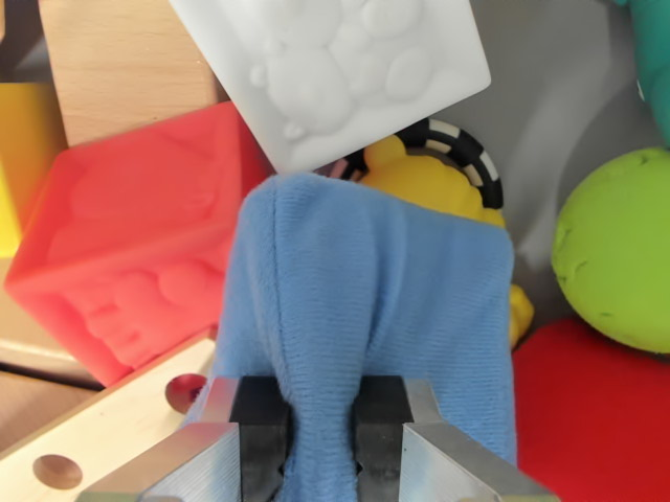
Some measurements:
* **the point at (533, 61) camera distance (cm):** 17.0
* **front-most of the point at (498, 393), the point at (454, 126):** point at (498, 393)
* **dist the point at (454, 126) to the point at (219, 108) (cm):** 7.7
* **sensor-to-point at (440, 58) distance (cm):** 11.7
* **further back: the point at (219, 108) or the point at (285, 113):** point at (219, 108)
